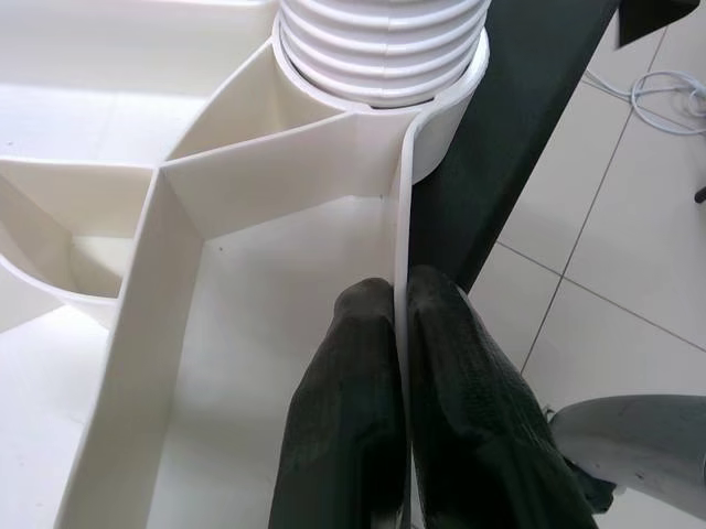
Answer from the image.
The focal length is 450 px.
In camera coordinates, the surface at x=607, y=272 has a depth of 90.3 cm.
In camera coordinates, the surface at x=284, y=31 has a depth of 13.1 cm.
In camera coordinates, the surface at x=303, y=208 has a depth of 16.0 cm.
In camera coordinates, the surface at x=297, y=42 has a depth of 12.5 cm.
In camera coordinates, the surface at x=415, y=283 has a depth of 8.1 cm.
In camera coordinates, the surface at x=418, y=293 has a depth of 7.7 cm.
